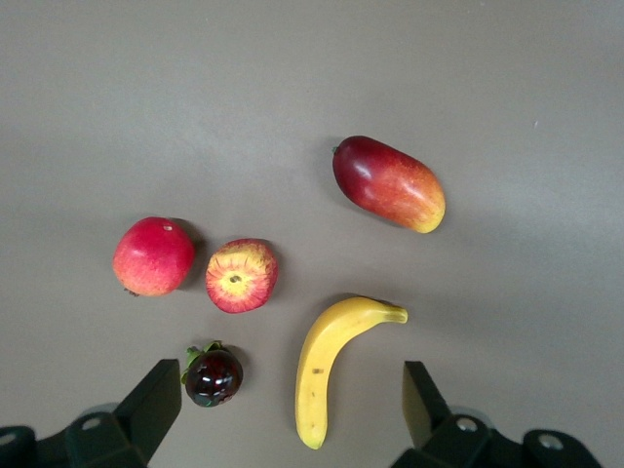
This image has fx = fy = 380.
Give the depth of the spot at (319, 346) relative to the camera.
38.7 centimetres
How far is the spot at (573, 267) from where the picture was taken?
39.2 centimetres
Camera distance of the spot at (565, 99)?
36.7 centimetres
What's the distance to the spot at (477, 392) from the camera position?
42.1 centimetres
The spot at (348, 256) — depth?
40.9 centimetres
